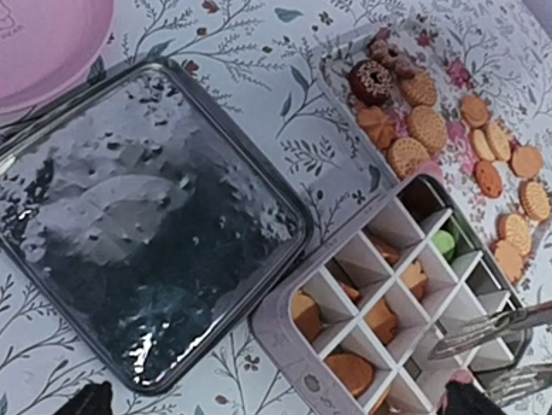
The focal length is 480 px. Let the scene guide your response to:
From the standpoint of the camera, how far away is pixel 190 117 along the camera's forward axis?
35.6 cm

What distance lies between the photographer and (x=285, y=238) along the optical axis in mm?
358

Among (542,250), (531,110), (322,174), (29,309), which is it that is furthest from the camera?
(531,110)

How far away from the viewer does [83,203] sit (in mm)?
298

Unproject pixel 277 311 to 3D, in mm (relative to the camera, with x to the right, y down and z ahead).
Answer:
(1, 63, 287)

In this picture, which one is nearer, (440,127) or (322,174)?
(322,174)

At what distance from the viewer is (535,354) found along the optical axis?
0.444 metres

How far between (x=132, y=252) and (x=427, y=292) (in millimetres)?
228

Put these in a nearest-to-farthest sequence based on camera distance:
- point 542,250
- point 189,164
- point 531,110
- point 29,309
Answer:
1. point 29,309
2. point 189,164
3. point 542,250
4. point 531,110

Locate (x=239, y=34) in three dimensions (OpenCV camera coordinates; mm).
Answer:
(-33, -151, 407)

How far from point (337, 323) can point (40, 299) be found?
19.2 centimetres

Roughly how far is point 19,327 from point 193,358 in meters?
0.111

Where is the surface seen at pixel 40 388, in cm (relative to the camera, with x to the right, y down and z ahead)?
(-13.9, 11.0, 25.2)

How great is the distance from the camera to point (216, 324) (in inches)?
12.30

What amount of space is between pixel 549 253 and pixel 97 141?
1.630 ft

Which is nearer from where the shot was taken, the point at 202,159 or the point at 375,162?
the point at 202,159

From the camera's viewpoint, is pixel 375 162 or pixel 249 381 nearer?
pixel 249 381

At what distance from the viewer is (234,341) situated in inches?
12.45

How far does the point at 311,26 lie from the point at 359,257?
0.242 metres

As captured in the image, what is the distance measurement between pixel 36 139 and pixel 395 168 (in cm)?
29.5

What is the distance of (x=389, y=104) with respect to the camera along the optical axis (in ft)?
1.506

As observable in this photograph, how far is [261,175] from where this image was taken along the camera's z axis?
0.366 m

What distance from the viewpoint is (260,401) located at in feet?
1.016
